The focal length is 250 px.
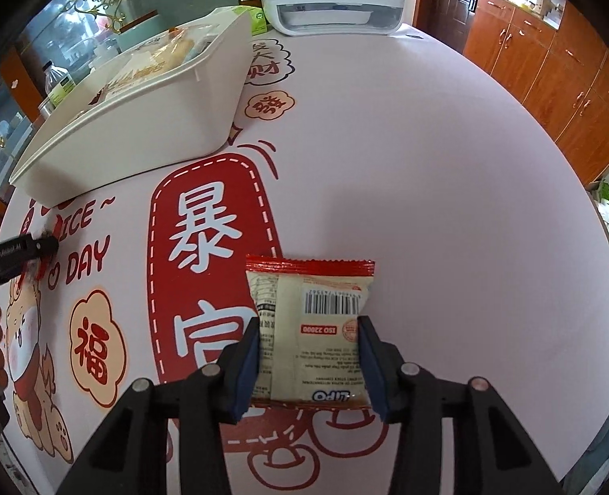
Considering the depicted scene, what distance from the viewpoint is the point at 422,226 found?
14.7cm

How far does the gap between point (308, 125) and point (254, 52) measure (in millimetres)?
242

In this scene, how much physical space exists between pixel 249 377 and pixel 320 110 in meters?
0.216

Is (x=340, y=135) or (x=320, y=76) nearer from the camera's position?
(x=340, y=135)

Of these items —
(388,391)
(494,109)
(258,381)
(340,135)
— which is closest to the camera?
(388,391)

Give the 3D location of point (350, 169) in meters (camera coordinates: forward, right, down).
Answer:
(0.168, 0.033, -0.056)

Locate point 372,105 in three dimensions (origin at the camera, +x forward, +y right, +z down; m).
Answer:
(0.204, 0.065, -0.139)

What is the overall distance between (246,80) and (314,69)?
0.084m

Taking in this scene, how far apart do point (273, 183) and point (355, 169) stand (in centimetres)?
6.0

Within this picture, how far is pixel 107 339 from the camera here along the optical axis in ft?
0.410

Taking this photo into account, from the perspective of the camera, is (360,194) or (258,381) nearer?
(258,381)

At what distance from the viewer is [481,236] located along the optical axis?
0.142m

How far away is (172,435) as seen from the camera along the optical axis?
0.100 metres

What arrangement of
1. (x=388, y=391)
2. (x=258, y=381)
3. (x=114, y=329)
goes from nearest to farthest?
(x=388, y=391) → (x=258, y=381) → (x=114, y=329)

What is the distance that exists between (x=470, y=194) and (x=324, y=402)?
177 mm

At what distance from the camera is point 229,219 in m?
0.157

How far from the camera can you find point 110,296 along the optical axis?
0.138 m

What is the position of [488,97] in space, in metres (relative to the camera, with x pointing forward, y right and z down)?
(0.228, 0.263, -0.223)

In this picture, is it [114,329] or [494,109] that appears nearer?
[114,329]

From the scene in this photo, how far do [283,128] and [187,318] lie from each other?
16.5 centimetres

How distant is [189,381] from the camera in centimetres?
6.5

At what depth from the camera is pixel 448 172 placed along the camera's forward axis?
166 mm

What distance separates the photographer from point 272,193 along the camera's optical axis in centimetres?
16.3
